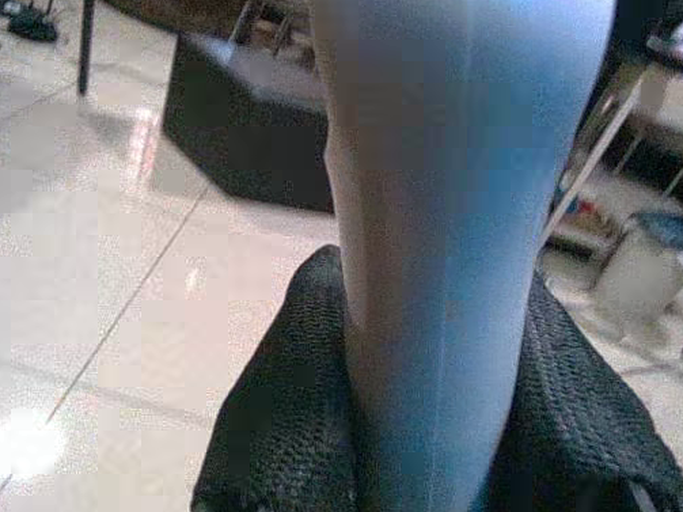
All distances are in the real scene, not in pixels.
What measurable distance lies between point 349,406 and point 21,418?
844 millimetres

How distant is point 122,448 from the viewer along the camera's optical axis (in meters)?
0.773

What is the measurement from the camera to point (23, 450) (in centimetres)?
73.0

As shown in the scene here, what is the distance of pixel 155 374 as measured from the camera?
0.885 metres

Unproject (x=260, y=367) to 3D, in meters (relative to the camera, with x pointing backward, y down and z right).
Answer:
(-0.065, 0.013, -0.009)

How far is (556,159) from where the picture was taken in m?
0.057

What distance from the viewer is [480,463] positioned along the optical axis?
2.42 inches

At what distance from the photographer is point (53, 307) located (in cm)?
92.2

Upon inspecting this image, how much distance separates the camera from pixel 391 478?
62 millimetres

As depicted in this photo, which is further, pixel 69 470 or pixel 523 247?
pixel 69 470

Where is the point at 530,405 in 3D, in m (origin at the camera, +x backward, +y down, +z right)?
(-0.060, 0.016, 0.021)

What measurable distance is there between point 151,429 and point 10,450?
17.0 cm

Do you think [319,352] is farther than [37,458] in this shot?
No

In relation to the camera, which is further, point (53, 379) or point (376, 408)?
point (53, 379)

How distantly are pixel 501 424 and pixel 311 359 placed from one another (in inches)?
0.87

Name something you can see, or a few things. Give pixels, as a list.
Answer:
- broom handle [462,181]

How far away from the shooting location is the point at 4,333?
85.8 centimetres

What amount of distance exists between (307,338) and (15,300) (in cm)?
99.1
